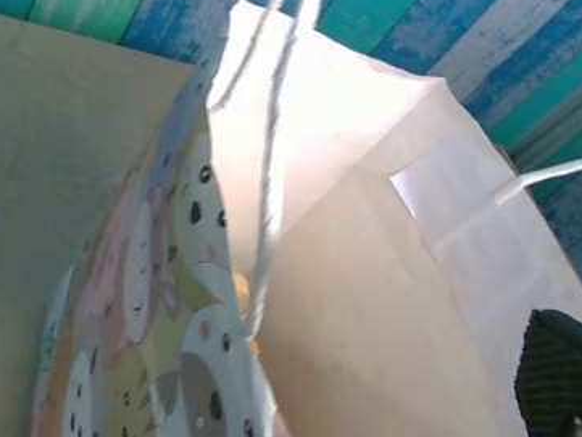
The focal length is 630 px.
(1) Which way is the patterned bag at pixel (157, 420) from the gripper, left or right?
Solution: left
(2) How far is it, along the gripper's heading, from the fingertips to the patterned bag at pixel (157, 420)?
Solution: 5.4 centimeters
